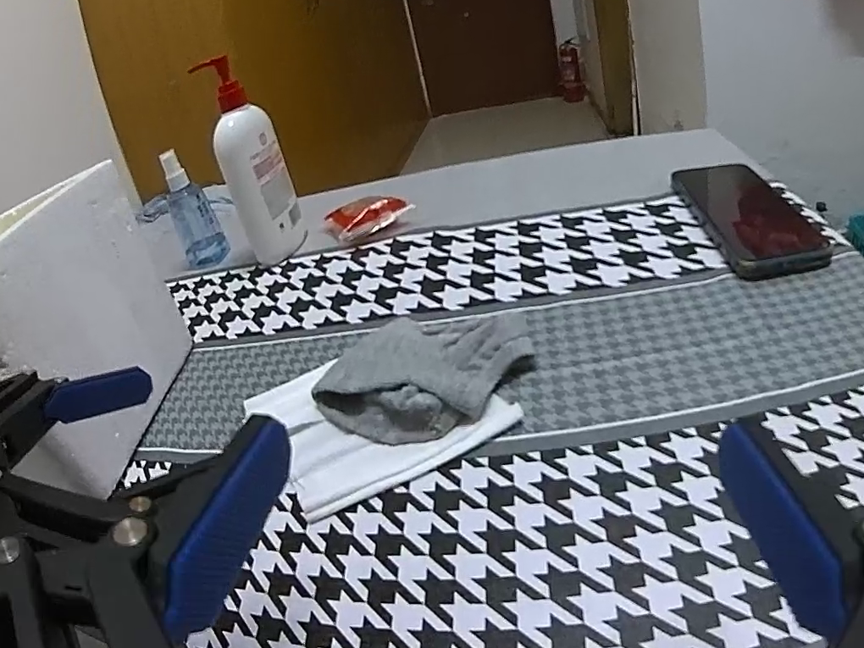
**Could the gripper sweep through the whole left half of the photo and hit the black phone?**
No.

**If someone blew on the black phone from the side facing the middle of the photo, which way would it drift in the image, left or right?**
Right.

